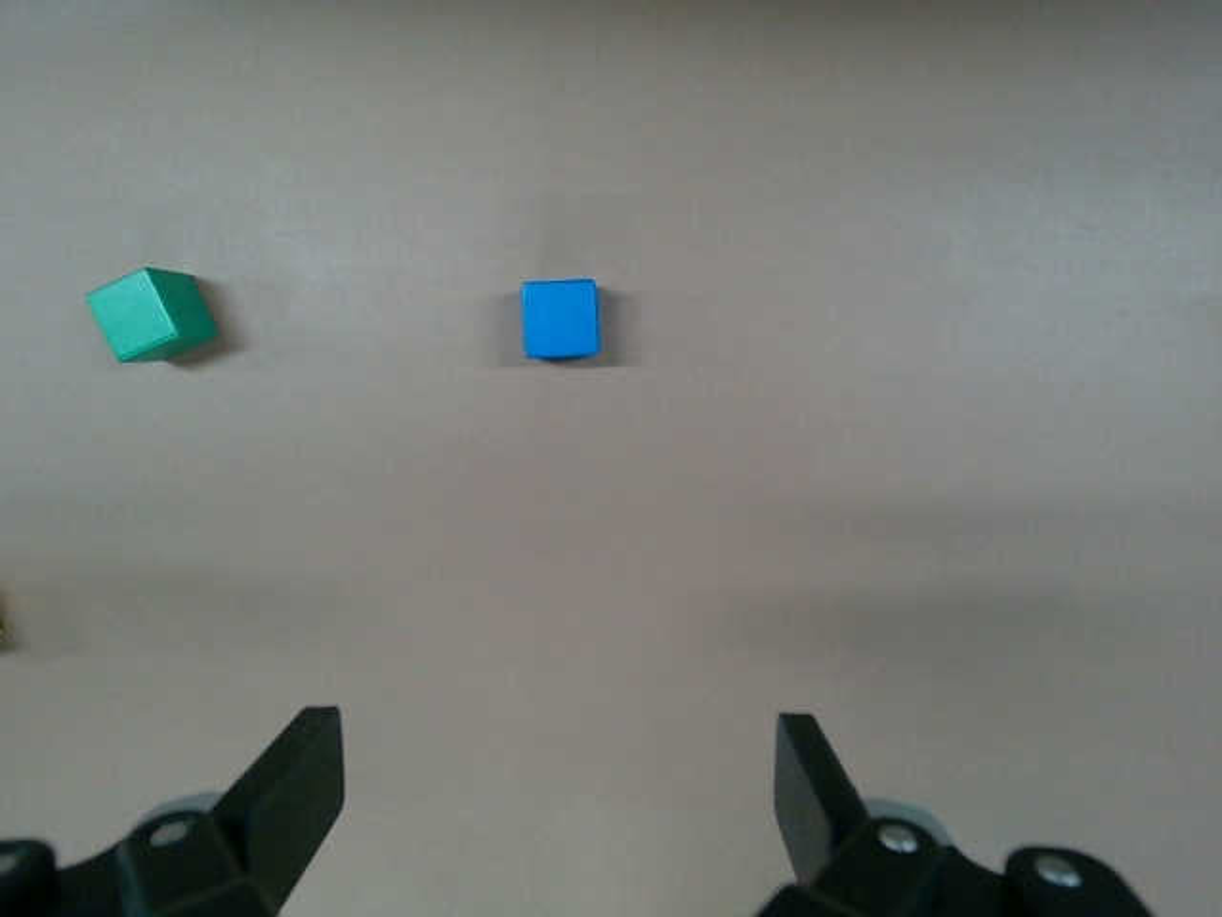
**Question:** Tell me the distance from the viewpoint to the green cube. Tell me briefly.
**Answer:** The range from the camera to the green cube is 19.5 inches.

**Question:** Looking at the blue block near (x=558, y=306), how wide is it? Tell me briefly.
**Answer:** The real-world width of the blue block near (x=558, y=306) is close to 1.8 inches.

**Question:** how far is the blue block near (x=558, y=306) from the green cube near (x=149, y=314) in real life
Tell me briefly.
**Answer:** The green cube near (x=149, y=314) and the blue block near (x=558, y=306) are 11.0 inches apart.

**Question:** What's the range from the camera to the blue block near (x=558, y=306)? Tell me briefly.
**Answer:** Looking through the camera, the blue block near (x=558, y=306) is about 18.5 inches away.

